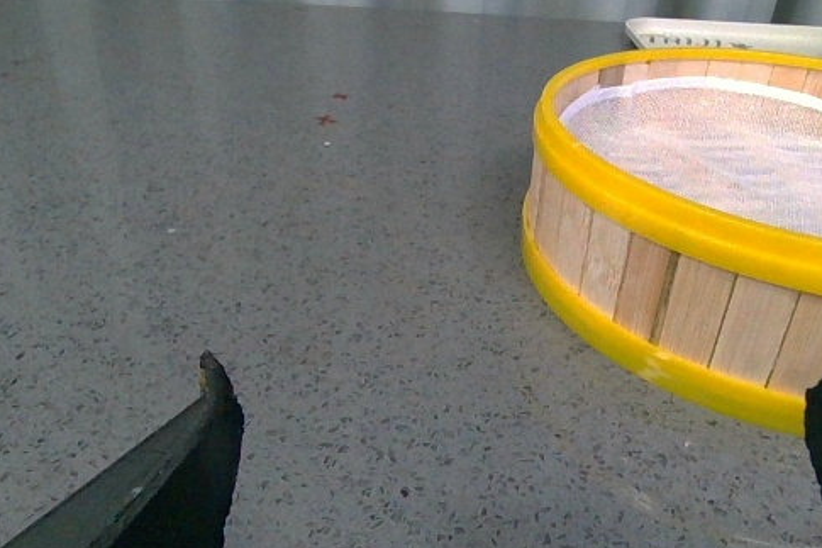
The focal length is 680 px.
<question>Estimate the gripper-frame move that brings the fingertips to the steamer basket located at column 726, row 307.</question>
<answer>right: 7.3 cm, down: 4.4 cm and forward: 9.3 cm</answer>
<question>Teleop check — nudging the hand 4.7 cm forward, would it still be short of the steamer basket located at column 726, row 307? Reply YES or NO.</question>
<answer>YES</answer>
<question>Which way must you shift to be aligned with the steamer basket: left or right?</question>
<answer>right</answer>
